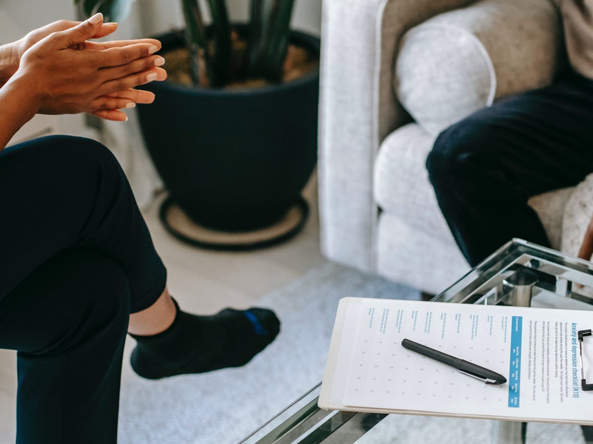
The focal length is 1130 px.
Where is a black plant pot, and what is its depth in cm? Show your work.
Pixel: (235, 148)
Edge pixels: (147, 148), (315, 146)
Span in pixels = √((315 - 147)² + (148 - 146)²) = 168 px
Physical span ≈ 32.0 cm
Distance = focal length · physical span / span in pixels = 1130 · 32.0 / 168 = 215.2 cm
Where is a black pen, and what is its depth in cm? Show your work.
Pixel: (455, 363)
Edge pixels: (401, 341), (505, 381)
Span in pixels = √((505 - 401)² + (381 - 341)²) = 111 px
Physical span ≈ 12.4 cm
Distance = focal length · physical span / span in pixels = 1130 · 12.4 / 111 = 126.2 cm
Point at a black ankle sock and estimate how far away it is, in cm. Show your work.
Pixel: (204, 342)
Edge pixels: (131, 360), (279, 323)
Span in pixels = √((279 - 131)² + (360 - 323)²) = 153 px
Physical span ≈ 22.2 cm
Distance = focal length · physical span / span in pixels = 1130 · 22.2 / 153 = 164.0 cm
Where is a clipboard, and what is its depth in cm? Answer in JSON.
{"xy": [480, 340], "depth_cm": 129.9}
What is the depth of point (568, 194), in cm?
176.0
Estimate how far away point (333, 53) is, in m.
1.933
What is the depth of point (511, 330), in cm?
131.3
